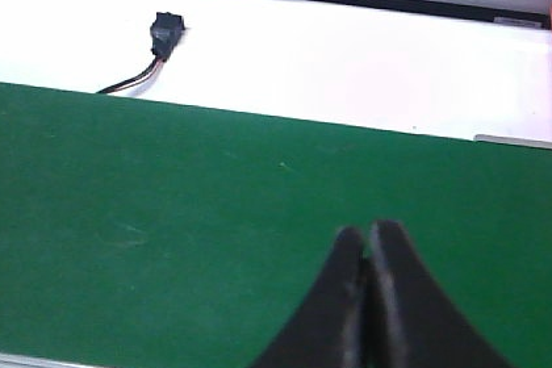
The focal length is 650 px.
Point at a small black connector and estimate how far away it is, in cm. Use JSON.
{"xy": [166, 29], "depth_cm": 49.2}
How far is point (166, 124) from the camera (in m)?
0.37
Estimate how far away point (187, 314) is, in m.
0.30
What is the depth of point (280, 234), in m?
0.33
